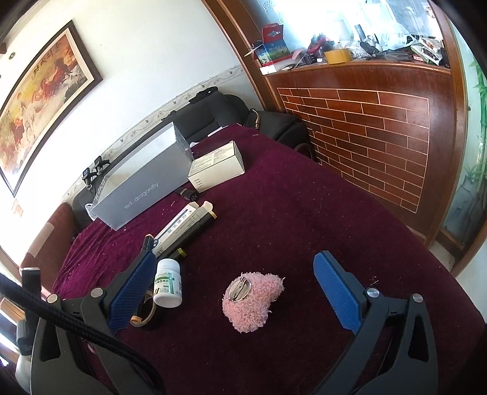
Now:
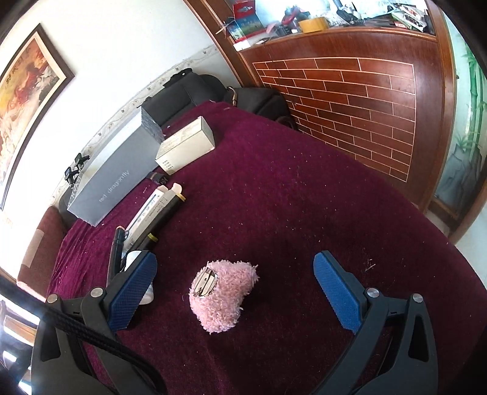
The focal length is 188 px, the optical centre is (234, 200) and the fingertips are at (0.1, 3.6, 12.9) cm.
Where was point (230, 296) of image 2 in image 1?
[261, 301]
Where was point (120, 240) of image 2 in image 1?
[149, 247]
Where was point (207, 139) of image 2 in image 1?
[238, 164]
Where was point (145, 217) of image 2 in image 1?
[175, 229]
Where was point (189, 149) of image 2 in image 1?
[220, 171]
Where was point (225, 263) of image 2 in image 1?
[258, 274]
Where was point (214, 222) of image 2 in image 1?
[244, 240]
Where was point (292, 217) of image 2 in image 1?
[313, 241]
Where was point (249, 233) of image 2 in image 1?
[276, 253]
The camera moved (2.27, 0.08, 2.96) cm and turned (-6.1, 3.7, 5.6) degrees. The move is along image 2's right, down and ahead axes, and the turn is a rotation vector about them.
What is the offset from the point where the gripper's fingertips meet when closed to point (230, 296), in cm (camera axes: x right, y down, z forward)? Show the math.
Match in image 1: (261, 301)
Lens distortion: too large to triangulate
Depth ≈ 11.4 cm
Right of the camera ≈ -0.3 cm
Down from the camera ≈ 6.5 cm
From the fingertips = (right, down, depth) − fingertips = (-0.3, 6.5, 11.4) − (0.1, 3.6, 12.9) = (-0.4, 2.9, -1.5) cm
If I closed now, would that point be between the fingertips? no
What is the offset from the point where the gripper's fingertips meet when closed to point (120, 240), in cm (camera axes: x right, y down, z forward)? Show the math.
Match in image 1: (149, 247)
Lens distortion: too large to triangulate
Depth ≈ 22.9 cm
Right of the camera ≈ -16.3 cm
Down from the camera ≈ 5.8 cm
From the fingertips = (right, down, depth) − fingertips = (-16.3, 5.8, 22.9) − (0.1, 3.6, 12.9) = (-16.4, 2.2, 10.0) cm
If I closed now, would that point be between the fingertips? no
